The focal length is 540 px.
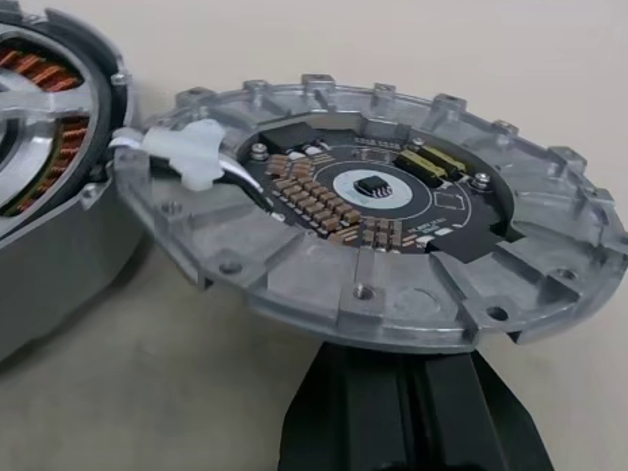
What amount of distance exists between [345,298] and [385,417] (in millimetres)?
16

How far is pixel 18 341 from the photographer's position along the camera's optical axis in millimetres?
93

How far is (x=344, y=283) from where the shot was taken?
0.243 feet

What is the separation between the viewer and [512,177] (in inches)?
4.18

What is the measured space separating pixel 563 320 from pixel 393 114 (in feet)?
0.194

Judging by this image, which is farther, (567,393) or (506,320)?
(567,393)

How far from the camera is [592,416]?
102 mm

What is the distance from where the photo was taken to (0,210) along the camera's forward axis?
0.089 m

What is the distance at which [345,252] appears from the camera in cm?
8.1

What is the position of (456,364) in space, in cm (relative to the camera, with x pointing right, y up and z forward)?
(1.9, -1.7, 6.9)

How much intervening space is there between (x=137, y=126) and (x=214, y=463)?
67 mm

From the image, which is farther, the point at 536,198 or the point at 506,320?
the point at 536,198

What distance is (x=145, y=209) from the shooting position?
81 mm

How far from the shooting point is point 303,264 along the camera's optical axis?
0.077m

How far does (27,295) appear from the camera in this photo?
0.089 meters

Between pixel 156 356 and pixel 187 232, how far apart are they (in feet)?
0.120

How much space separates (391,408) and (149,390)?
5.4 cm

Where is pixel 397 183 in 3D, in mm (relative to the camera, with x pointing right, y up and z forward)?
(17, 10, 106)

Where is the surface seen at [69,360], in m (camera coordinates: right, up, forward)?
(-0.047, -0.024, 0.103)

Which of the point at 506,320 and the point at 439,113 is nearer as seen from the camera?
the point at 506,320

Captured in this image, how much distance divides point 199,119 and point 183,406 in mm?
54
